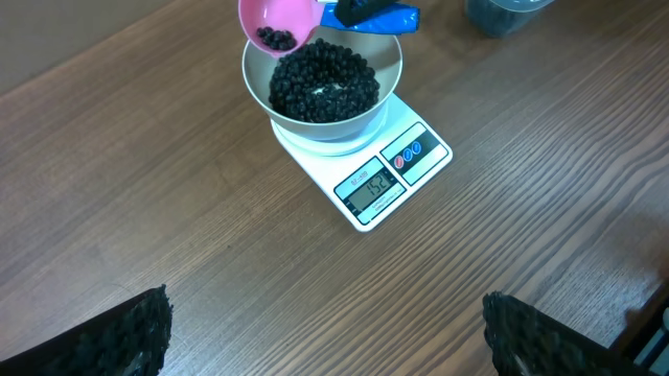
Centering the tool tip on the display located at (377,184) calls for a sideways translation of five centimetres to the right.
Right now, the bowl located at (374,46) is thirty-six centimetres from the gripper tips.
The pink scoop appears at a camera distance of thirty-one centimetres.
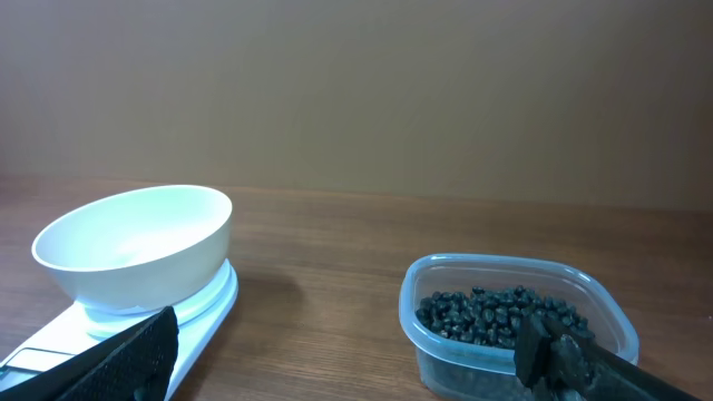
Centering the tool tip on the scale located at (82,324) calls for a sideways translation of twenty-five centimetres to the left.
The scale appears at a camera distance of thirty-two centimetres.
